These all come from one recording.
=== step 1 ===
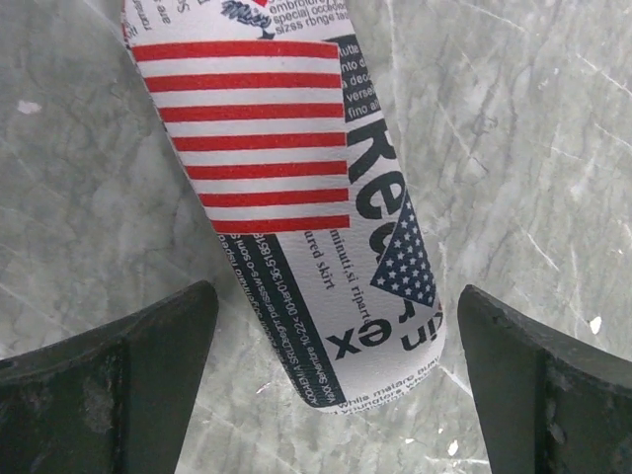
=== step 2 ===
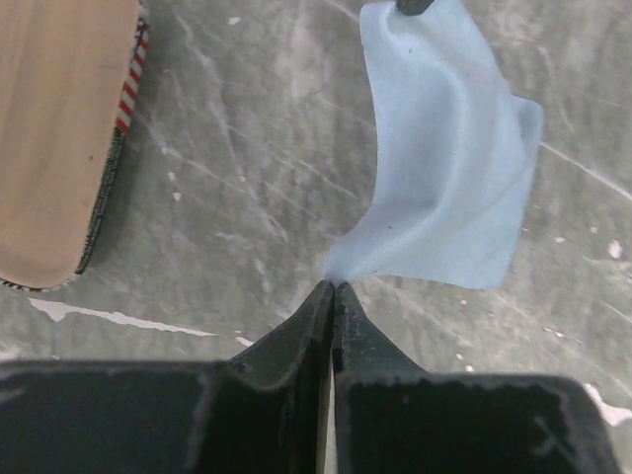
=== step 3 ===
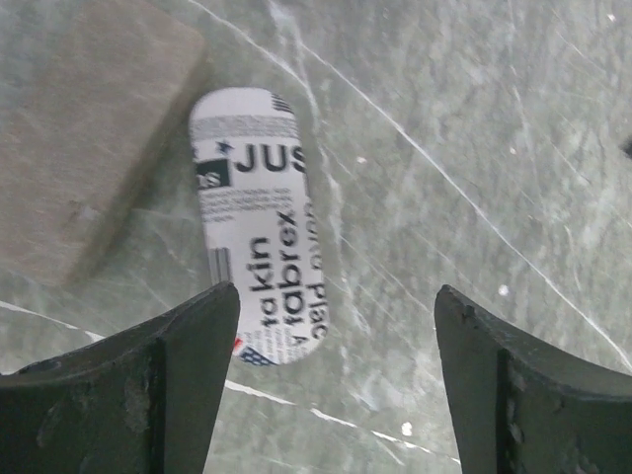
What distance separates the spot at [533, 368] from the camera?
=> 73mm.
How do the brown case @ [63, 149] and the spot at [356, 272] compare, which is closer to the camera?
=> The brown case @ [63, 149].
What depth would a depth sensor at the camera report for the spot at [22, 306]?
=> 262mm.
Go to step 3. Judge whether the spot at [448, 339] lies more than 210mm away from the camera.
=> No.
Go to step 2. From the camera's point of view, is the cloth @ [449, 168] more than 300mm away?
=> No.
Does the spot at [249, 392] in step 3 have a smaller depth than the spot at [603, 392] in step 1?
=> No.
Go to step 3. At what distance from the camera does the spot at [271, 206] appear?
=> 239mm.
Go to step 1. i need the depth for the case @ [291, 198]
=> 122mm.
